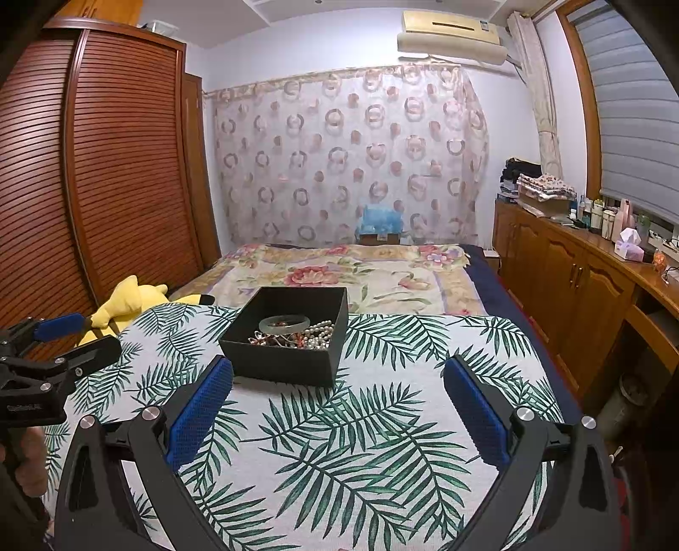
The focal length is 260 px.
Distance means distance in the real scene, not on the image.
The spot at pixel (161, 339) and the spot at pixel (261, 173) are 201.0 centimetres apart.
The spot at pixel (200, 316) and the spot at pixel (172, 286) are 94.3 centimetres apart.
The spot at pixel (159, 149) and the spot at pixel (310, 198) are 132.0 centimetres apart.
The estimated depth of the spot at pixel (161, 339) from the camera is 36.3 centimetres.
